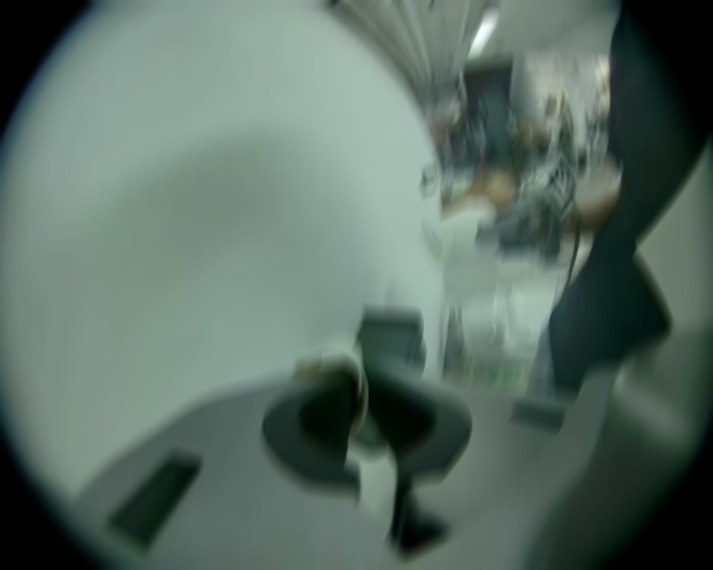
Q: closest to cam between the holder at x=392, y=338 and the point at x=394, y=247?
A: The nearer one is the holder at x=392, y=338.
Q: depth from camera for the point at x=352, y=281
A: The point at x=352, y=281 sits about 0.273 m away.
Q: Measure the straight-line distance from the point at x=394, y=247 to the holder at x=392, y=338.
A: Straight line: 0.278 m.
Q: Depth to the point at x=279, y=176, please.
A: Close to 0.168 m.
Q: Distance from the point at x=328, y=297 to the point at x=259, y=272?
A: Approximately 0.098 m.
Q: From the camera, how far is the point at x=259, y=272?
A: Around 0.150 m.
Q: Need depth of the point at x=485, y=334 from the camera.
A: The camera is 0.603 m from the point at x=485, y=334.
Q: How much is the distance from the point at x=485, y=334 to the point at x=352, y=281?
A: Just about 0.686 m.
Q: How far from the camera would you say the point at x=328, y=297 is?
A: Its depth is about 0.224 m.
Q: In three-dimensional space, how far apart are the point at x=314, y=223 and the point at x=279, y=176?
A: Roughly 0.073 m in a straight line.
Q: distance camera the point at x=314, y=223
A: About 0.212 m.
